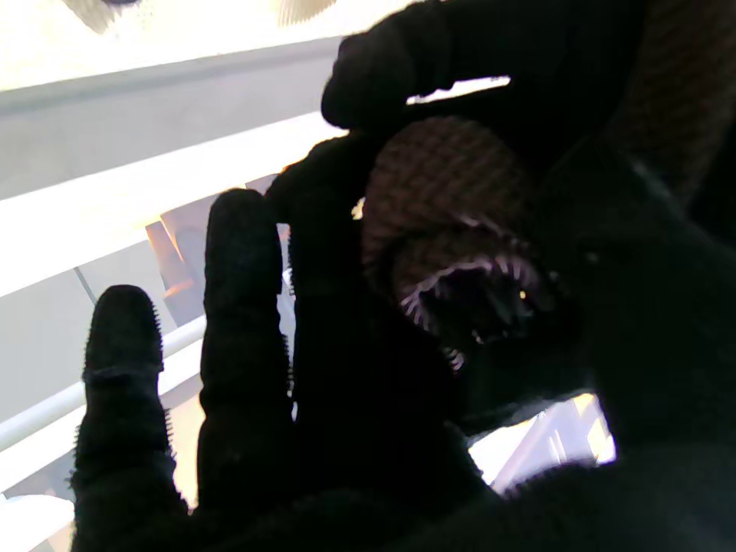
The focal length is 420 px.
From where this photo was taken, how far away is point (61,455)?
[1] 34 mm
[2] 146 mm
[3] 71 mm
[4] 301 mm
4
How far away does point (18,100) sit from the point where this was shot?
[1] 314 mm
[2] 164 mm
1
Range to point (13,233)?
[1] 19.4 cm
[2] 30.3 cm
2
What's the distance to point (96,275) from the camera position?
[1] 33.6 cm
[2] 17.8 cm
1
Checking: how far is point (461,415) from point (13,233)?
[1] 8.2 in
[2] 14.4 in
2
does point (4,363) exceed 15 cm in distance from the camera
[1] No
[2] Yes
2
